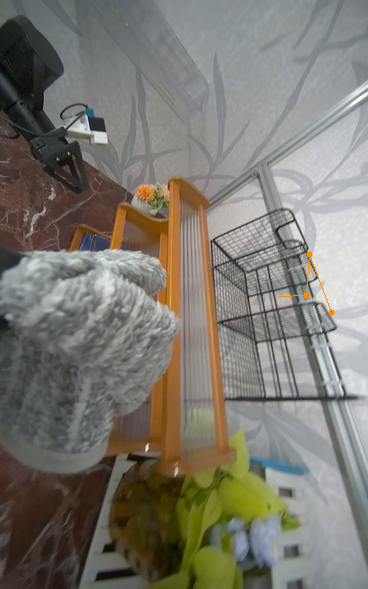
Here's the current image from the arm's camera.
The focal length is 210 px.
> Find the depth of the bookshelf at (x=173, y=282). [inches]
Maybe 13.0 inches.
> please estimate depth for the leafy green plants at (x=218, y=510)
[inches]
Depth: 10.9 inches.
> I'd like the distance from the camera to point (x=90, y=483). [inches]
I'd say 15.9 inches.
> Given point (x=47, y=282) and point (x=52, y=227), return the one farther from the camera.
Point (x=52, y=227), I'd say.
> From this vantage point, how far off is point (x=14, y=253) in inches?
Looks like 2.5 inches.
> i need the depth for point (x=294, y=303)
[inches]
Point (x=294, y=303) sits about 19.8 inches away.
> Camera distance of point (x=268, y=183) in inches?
Estimated at 28.1 inches.
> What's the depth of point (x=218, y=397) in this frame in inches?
That's 11.9 inches.
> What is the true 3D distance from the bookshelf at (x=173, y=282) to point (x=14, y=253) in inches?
It comes to 10.6 inches.
